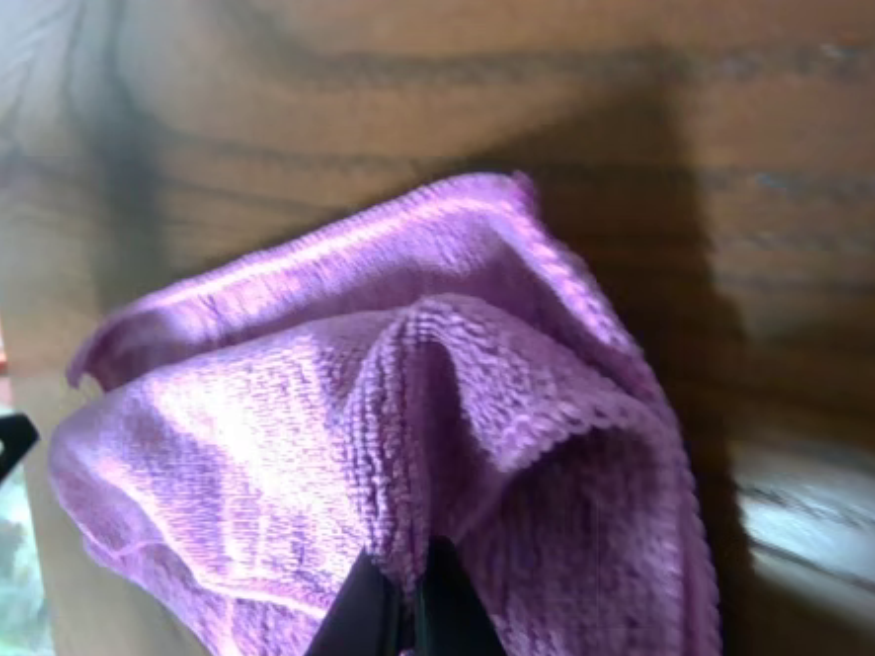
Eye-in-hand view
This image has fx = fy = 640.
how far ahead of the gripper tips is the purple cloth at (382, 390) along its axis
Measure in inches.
approximately 0.3 inches

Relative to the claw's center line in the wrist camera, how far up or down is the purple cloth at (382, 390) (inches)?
up: 1.1 inches

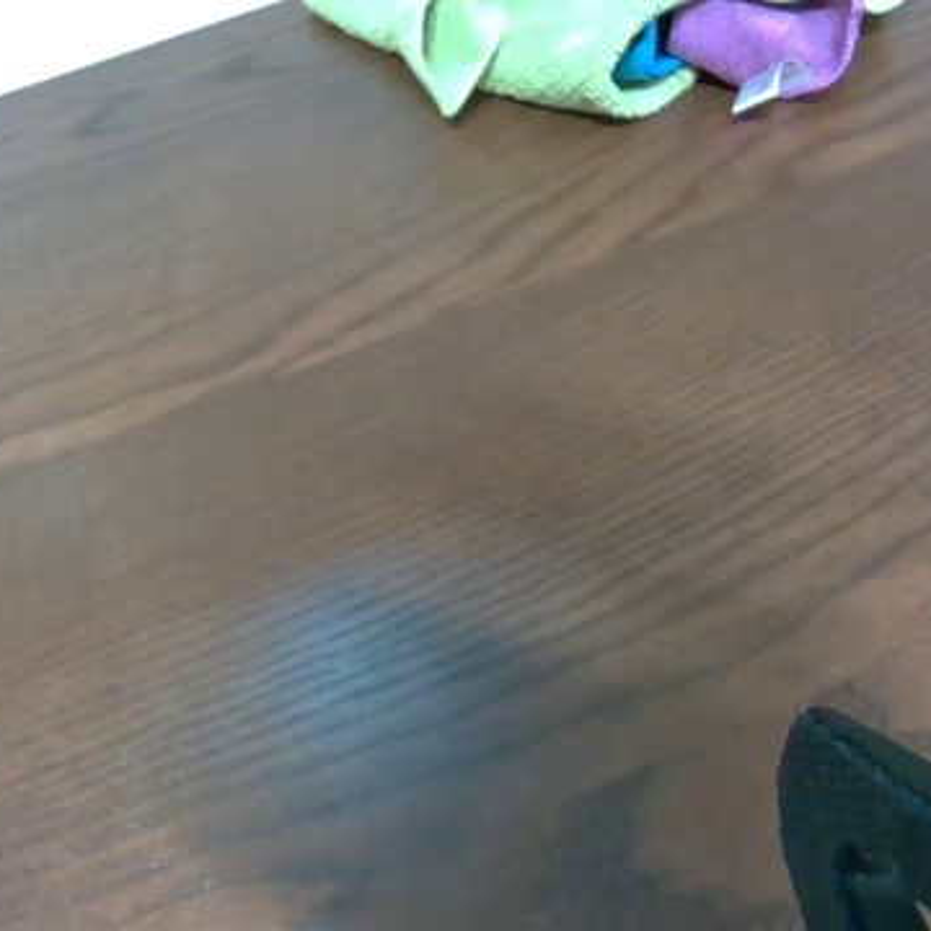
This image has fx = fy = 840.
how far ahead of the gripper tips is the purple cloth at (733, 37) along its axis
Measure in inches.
approximately 13.1 inches

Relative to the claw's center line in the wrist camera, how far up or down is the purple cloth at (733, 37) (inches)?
up: 3.5 inches

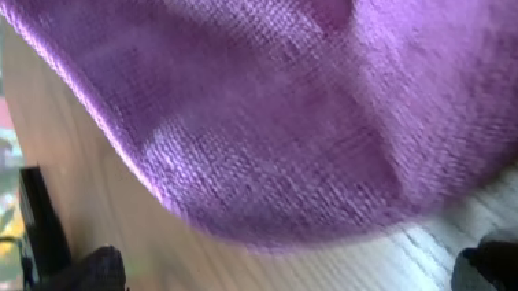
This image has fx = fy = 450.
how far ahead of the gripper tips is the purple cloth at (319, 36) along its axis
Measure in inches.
approximately 1.5 inches

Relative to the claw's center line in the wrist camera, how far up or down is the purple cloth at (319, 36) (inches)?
up: 1.7 inches

